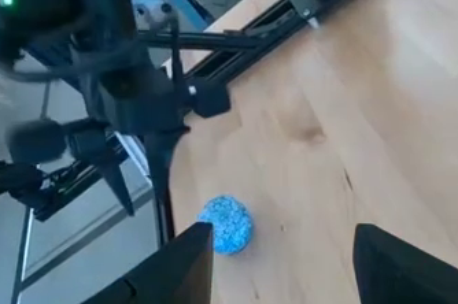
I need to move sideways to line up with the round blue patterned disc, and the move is 3.1cm to the left.
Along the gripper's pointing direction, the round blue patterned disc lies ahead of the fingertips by 33.5cm.
